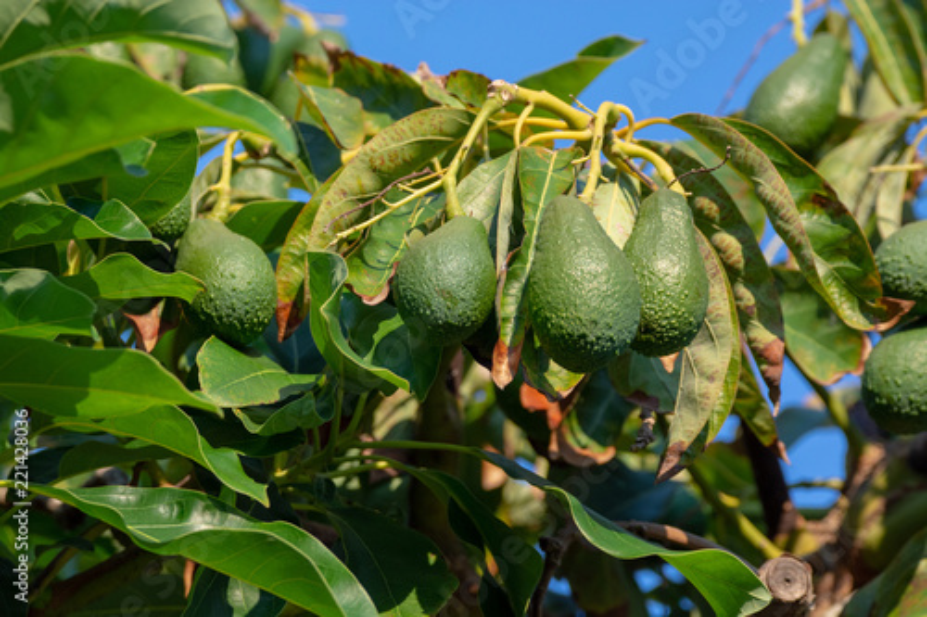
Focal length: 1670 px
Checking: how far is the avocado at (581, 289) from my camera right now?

Approximately 0.869 meters.

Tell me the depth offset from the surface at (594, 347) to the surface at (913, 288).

0.165 meters behind.

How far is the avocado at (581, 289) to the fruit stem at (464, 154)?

I'd say 0.137 meters.

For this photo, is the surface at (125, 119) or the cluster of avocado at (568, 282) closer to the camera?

It's the surface at (125, 119).

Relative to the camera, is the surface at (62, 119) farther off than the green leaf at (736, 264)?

nope

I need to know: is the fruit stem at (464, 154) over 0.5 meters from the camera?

yep

